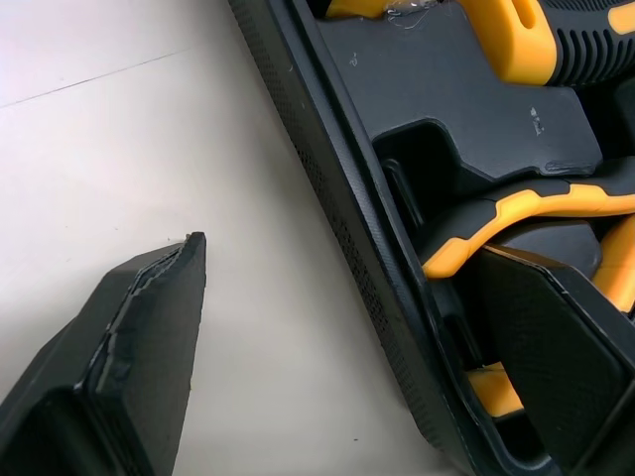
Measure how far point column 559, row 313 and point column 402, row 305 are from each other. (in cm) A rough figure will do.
3 cm

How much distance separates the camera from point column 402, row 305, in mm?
80 mm

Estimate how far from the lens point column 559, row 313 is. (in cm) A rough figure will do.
7 cm

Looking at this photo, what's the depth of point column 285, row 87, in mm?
92 mm

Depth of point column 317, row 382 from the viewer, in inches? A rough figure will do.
4 in

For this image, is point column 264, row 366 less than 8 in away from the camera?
yes

